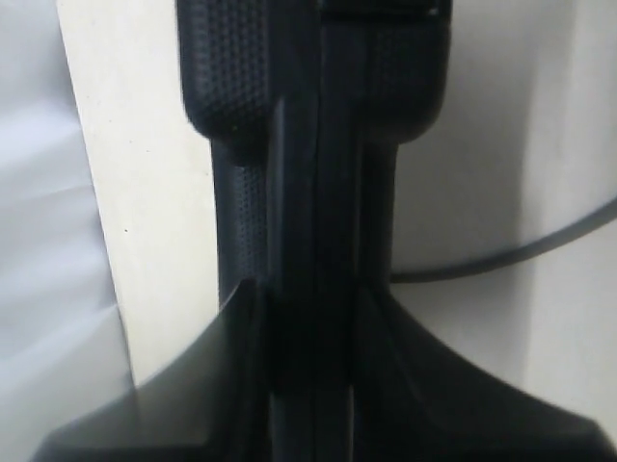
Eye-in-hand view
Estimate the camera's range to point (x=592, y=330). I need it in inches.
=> 10.1 in
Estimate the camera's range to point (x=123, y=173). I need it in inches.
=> 17.1 in
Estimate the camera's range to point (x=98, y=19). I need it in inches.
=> 15.6 in
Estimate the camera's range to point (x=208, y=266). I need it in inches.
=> 16.2 in
